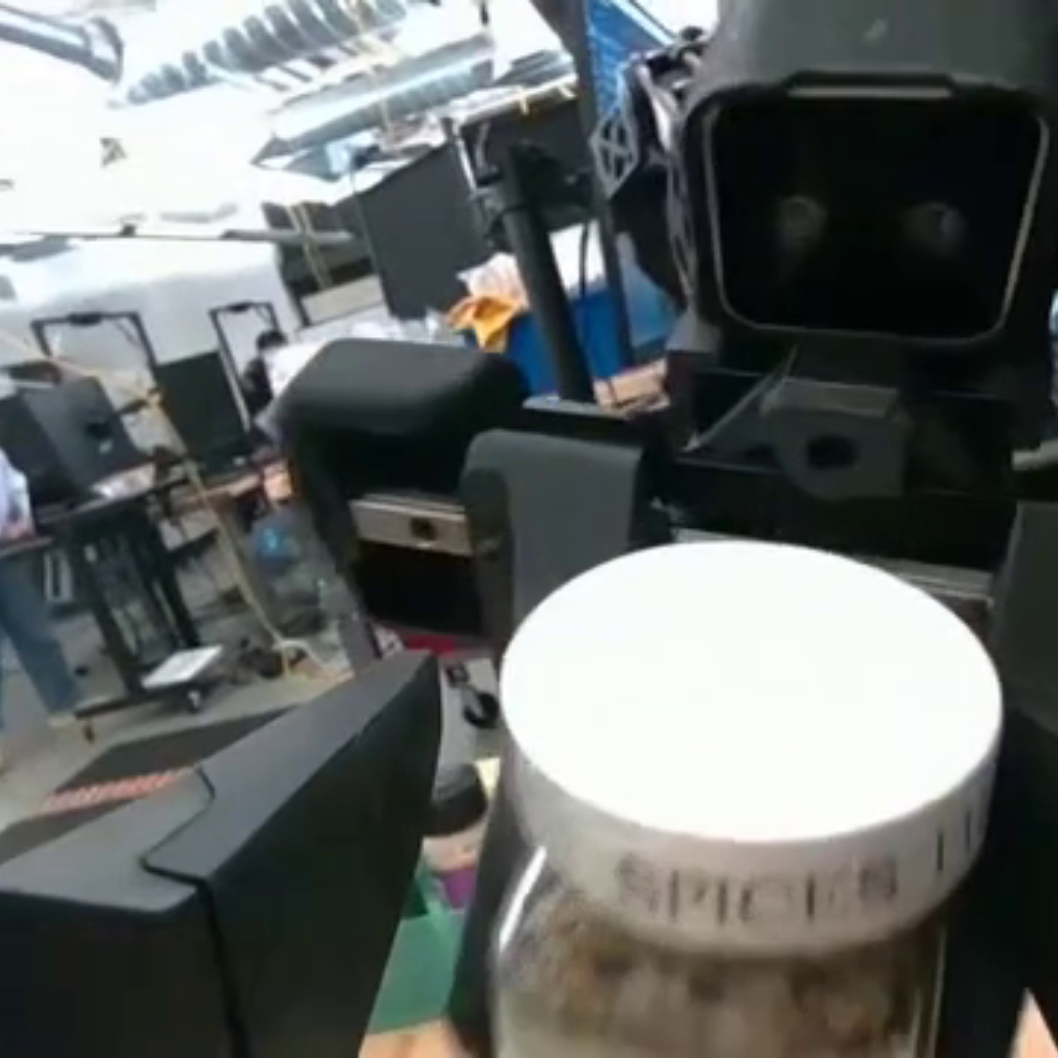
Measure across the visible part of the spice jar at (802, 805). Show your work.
True span ≈ 3.7 cm
Endpoints: (520, 796), (984, 811)
Span in the image = √((984 − 520)² + (811 − 796)²) = 464 px
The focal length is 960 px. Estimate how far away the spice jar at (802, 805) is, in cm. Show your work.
Distance from the camera = focal length × true span / span in the image = 960 × 3.7 / 464 = 7.7 cm
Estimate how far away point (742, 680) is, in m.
0.082
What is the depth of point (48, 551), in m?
4.003
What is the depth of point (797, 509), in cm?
15.1
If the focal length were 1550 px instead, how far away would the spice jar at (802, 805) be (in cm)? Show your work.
Distance from the camera = focal length × true span / span in the image = 1550 × 3.7 / 464 = 12.4 cm
